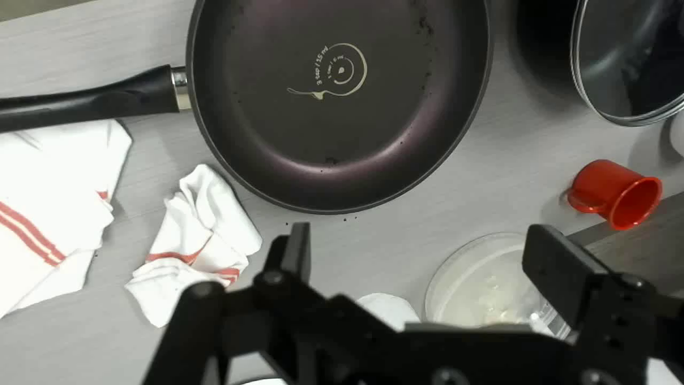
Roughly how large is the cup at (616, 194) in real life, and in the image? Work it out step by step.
True size: about 12.9 cm
Opposite edges: (577, 175), (652, 211)
Apparent size = sqrt((652 - 577)^2 + (211 - 175)^2) = 83 px
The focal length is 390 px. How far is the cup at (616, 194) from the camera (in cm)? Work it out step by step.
Distance = focal length * true size / apparent size = 390 * 12.9 / 83 = 60.6 cm
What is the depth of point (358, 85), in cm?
44.8
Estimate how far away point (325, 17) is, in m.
0.40
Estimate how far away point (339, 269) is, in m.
0.57
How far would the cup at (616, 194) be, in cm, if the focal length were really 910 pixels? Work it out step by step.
Distance = focal length * true size / apparent size = 910 * 12.9 / 83 = 141.4 cm
